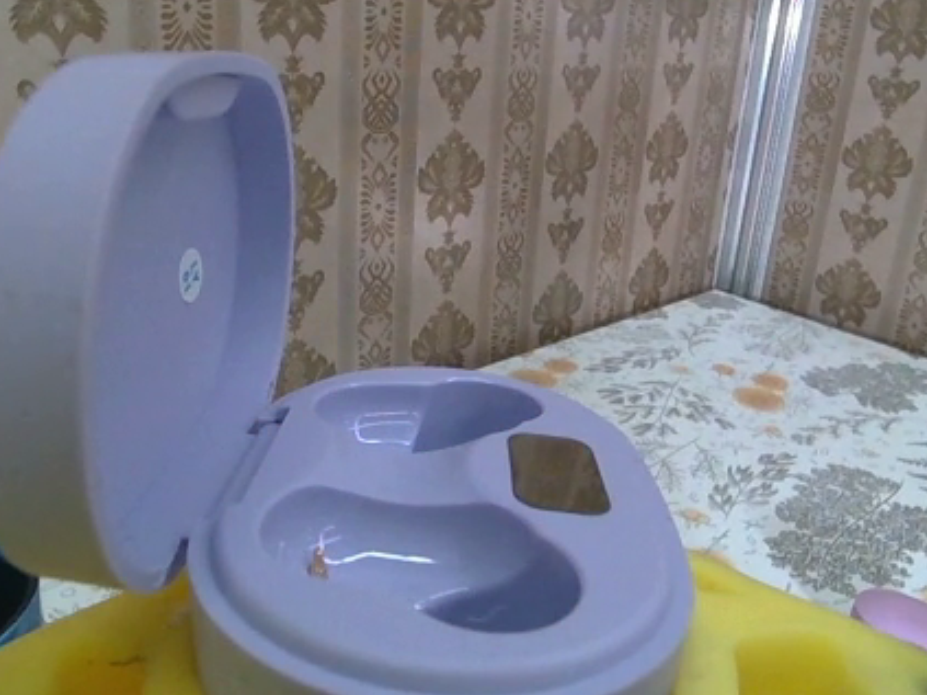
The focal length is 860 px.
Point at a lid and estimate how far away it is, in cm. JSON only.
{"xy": [185, 128], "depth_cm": 7.8}
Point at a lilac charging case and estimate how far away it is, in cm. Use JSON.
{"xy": [432, 557], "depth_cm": 7.1}
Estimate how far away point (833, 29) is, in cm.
84.6
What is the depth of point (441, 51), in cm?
61.5
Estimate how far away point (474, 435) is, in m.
0.095
